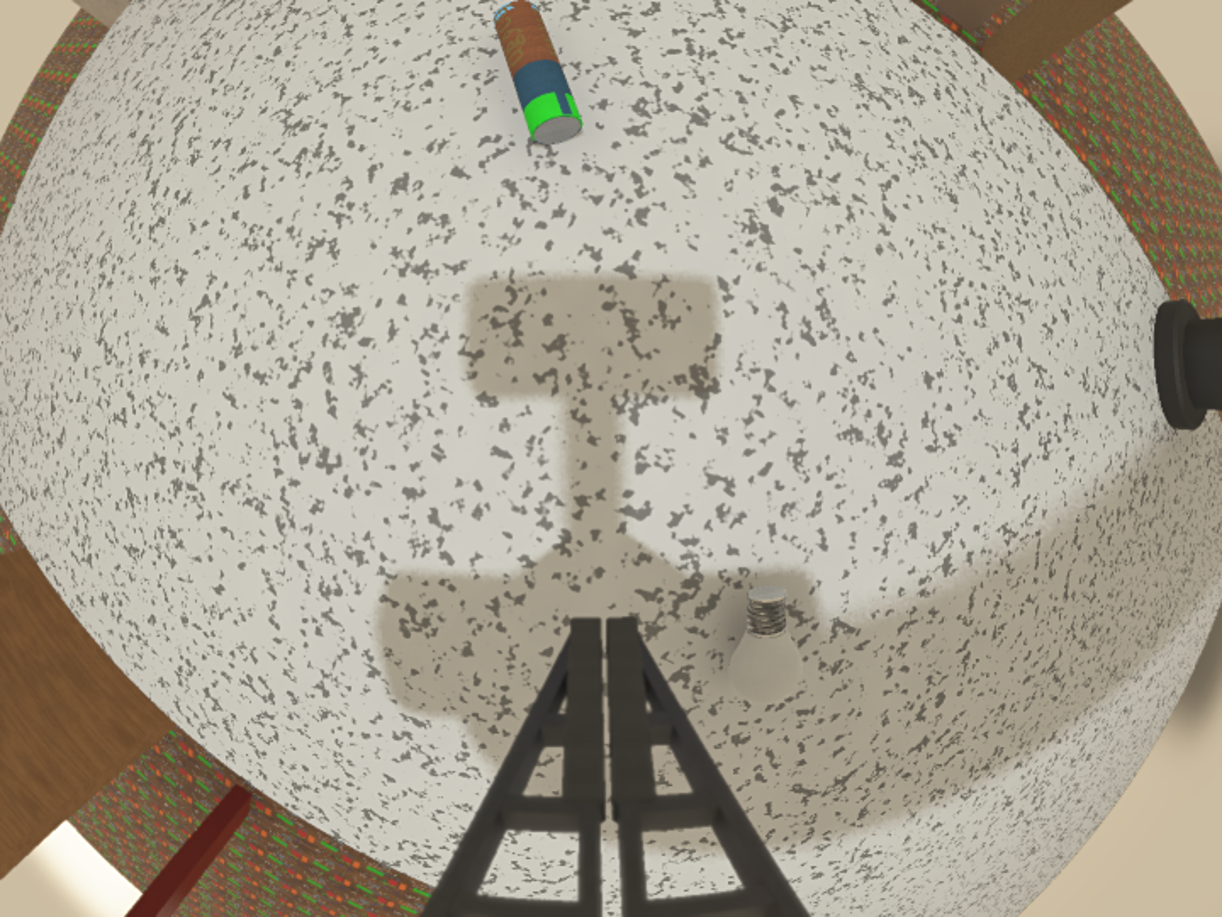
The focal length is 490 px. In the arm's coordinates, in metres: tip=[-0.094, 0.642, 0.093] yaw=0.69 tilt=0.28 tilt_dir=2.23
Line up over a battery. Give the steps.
Battery: at (537, 73)
Going straight down, the gripper lands at: (598, 543)
Error right in the image ≈ -0.022 m
Error up in the image ≈ 0.161 m
Image right, in the arm's axes = (cos(yaw), sin(yaw)) = (cos(0.69), sin(0.69)) = (0.771, 0.637)
Image up, in the arm's axes = (-sin(yaw), cos(yaw)) = (-0.637, 0.771)
Move = error right · image right + error up · image up = -0.022 · (0.771, 0.637) + 0.161 · (-0.637, 0.771) = (-0.120, 0.110) m
New position = tip + move = (-0.094, 0.642) + (-0.120, 0.110) = (-0.214, 0.752) m
Length of the move = √((-0.120)² + 0.110²) = 0.163 m
Lined up already (within 0.02 m)? 0.163 ≥ 0.02, so no
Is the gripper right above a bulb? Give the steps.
Bulb: at (766, 651)
Going straight down, the gripper lands at: (598, 543)
Error right in the image ≈ 0.054 m
Error up in the image ≈ -0.033 m
Image right, in the arm's axes = (cos(yaw), sin(yaw)) = (cos(0.69), sin(0.69)) = (0.771, 0.637)
Image up, in the arm's axes = (-sin(yaw), cos(yaw)) = (-0.637, 0.771)
Move = error right · image right + error up · image up = 0.054 · (0.771, 0.637) + (-0.033) · (-0.637, 0.771) = (0.063, 0.009) m
New position = tip + move = (-0.094, 0.642) + (0.063, 0.009) = (-0.031, 0.651) m
Length of the move = √(0.063² + 0.009²) = 0.064 m
Lined up (within 0.02 m)? 0.064 ≥ 0.02, so no
